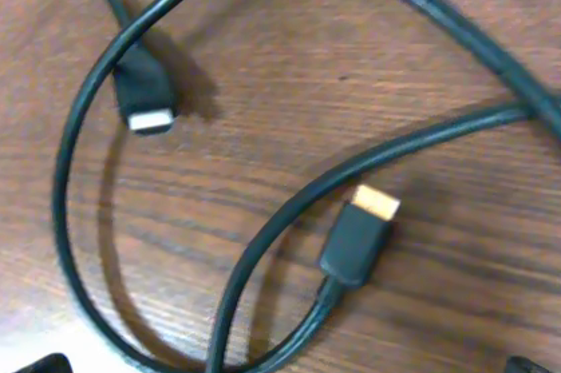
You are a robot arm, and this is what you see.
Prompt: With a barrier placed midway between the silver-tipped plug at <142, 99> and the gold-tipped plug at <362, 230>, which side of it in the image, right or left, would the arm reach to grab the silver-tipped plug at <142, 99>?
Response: Left.

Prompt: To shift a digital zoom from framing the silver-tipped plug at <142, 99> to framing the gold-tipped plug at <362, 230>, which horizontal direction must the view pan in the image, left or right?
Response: Right.

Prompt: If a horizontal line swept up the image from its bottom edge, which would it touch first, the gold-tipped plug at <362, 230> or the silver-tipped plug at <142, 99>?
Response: The gold-tipped plug.

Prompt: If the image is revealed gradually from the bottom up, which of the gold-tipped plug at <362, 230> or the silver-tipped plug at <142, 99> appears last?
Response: The silver-tipped plug.

